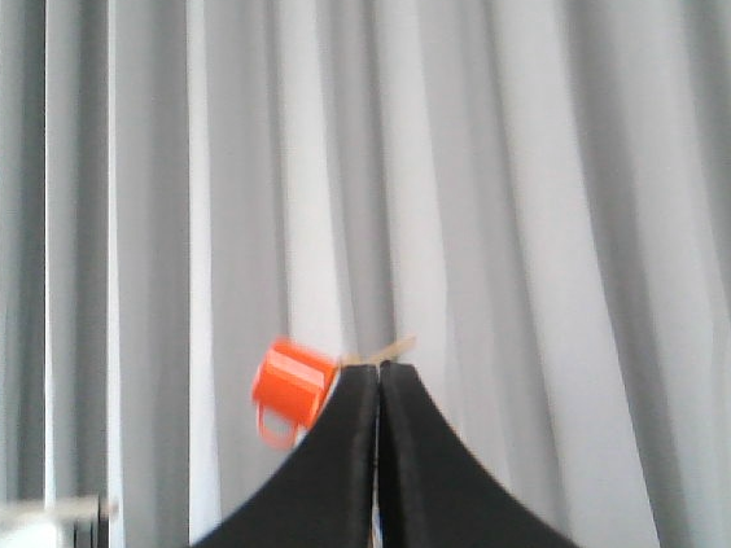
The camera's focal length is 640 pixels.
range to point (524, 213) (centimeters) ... 78.6
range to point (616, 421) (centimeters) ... 73.1
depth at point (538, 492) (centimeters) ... 75.9
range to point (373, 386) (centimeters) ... 10.2
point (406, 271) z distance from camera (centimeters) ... 80.4
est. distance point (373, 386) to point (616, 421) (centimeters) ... 70.6
